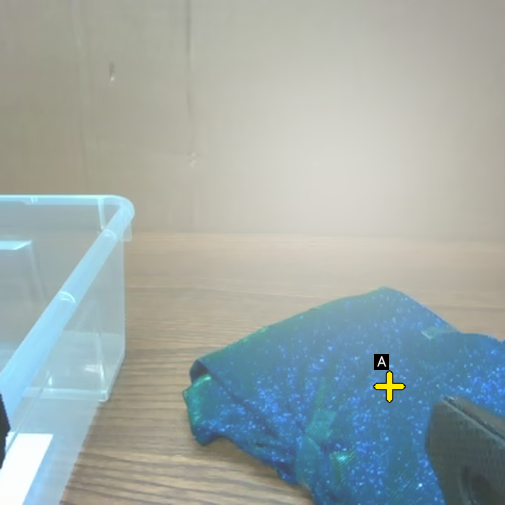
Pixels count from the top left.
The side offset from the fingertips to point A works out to 0.117 meters right.
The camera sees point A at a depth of 0.309 meters.
